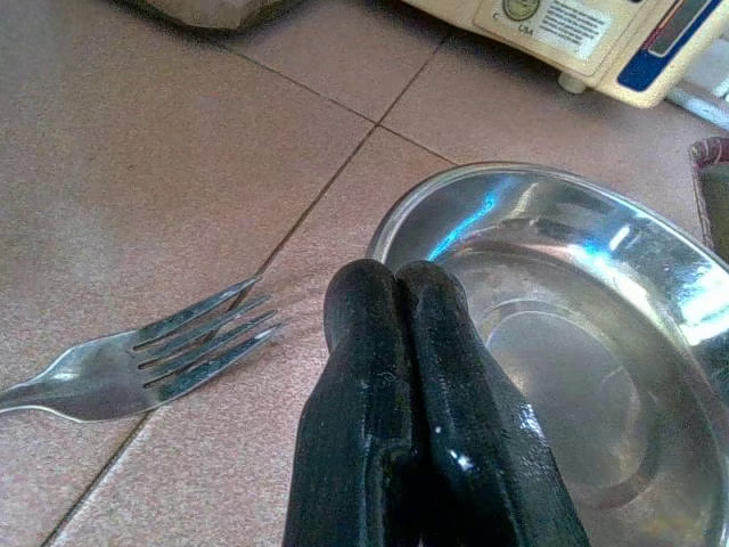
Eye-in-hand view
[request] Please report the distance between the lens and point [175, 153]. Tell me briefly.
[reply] The camera sees point [175, 153] at a depth of 0.173 metres.
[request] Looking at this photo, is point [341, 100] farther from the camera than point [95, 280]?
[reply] Yes.
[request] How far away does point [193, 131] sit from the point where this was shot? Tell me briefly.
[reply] Seen from the camera, point [193, 131] lies at a depth of 0.181 metres.
